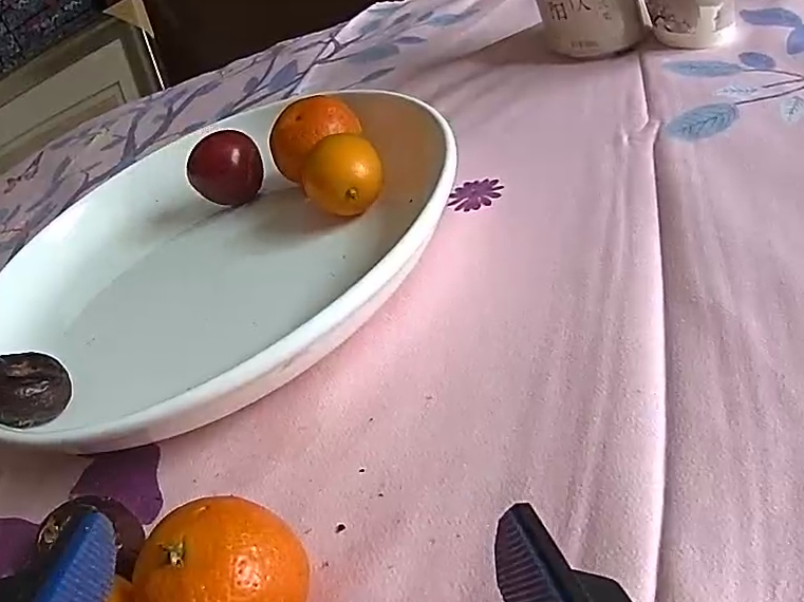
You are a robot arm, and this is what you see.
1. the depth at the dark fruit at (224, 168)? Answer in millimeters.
324mm
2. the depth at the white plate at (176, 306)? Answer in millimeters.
292mm
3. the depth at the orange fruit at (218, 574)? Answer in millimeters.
139mm
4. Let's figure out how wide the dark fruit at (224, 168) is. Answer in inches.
1.5in
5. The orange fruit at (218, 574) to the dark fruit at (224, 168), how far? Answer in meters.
0.235m
